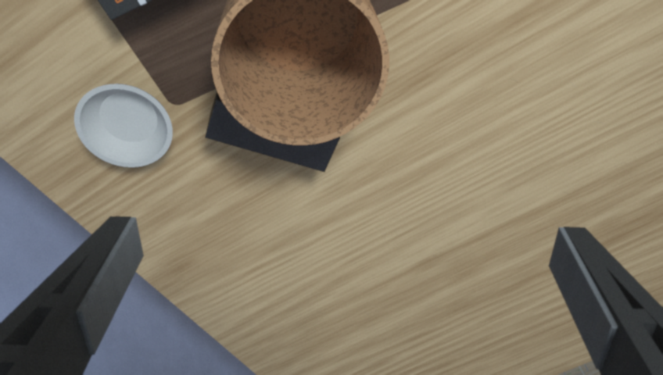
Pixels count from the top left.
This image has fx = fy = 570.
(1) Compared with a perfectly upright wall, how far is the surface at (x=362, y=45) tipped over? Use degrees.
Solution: 4
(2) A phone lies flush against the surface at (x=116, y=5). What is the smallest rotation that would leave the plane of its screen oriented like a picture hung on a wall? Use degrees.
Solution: 90
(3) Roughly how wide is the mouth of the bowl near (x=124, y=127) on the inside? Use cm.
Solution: 7
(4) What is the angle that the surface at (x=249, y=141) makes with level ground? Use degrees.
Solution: 0
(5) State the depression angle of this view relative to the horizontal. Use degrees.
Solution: 55
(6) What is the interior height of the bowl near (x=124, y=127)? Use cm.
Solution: 2
